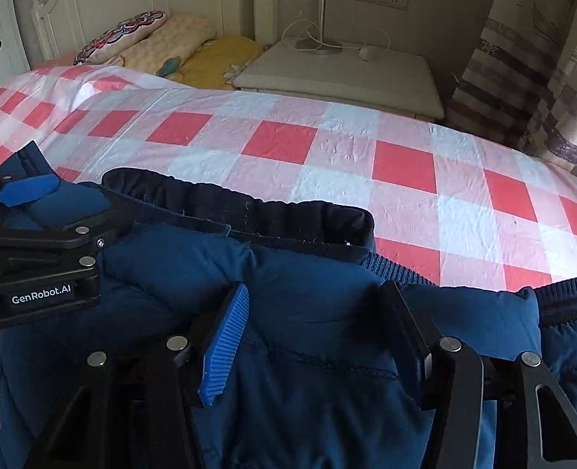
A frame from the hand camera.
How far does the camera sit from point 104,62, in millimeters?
Approximately 638 mm.

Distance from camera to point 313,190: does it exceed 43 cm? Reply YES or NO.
NO.

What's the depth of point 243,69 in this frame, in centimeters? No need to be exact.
Its depth is about 67 cm.

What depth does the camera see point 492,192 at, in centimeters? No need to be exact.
It's roughly 21 cm from the lens.

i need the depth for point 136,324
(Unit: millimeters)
Looks like 104 mm.

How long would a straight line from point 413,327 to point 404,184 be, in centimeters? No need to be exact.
16 cm

